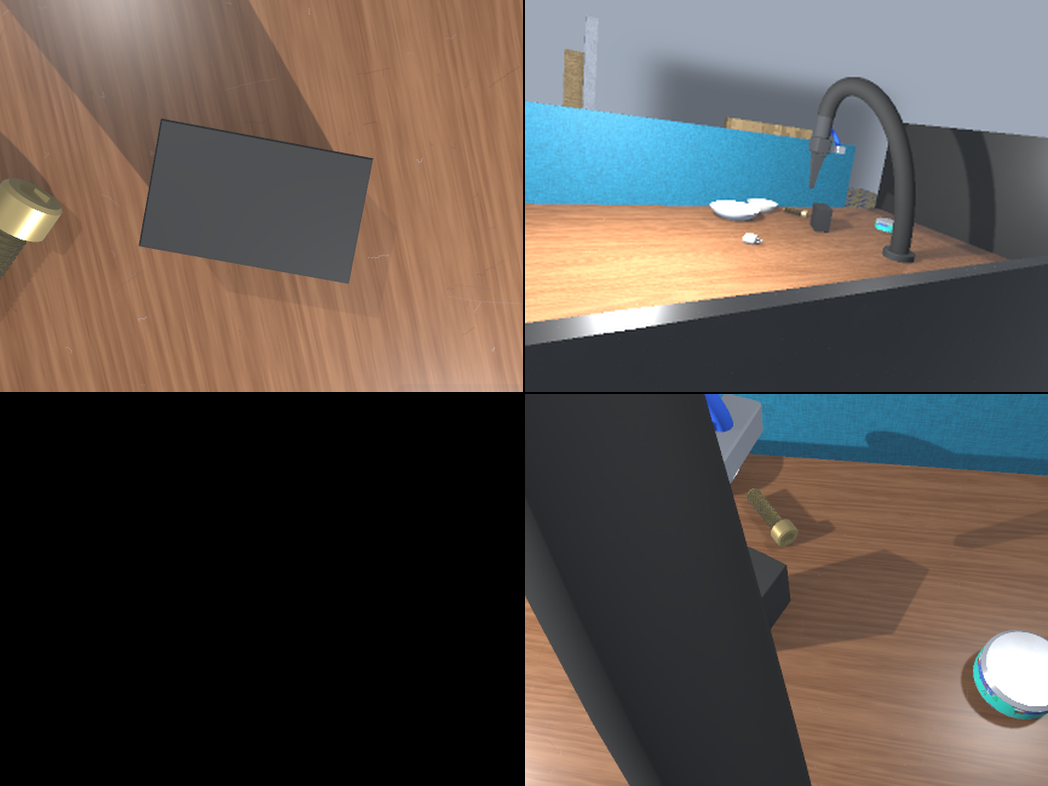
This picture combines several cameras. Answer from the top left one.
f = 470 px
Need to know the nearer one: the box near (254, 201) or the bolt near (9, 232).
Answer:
the box
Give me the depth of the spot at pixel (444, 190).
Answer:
25.4 centimeters
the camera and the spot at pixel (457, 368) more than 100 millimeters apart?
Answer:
yes
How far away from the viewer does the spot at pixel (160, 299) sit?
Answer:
25.7 centimeters
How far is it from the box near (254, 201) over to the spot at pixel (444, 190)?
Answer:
12.8 centimeters
